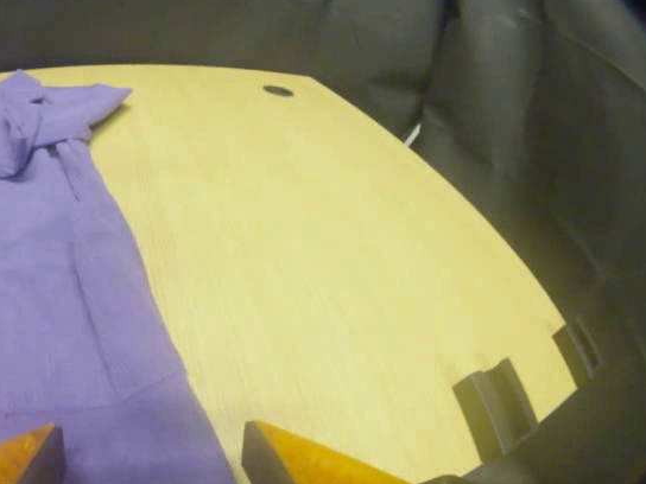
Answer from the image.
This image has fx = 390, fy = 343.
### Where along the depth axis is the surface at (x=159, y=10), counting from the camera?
53.2 centimetres.

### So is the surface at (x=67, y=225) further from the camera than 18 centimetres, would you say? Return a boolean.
True

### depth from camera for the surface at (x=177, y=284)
23.6 centimetres.

